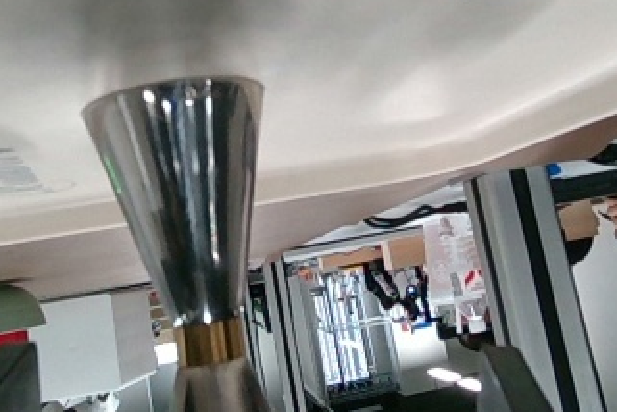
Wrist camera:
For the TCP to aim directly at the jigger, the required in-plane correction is 0.02m to the left and 0.06m up.
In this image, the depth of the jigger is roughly 0.15m.
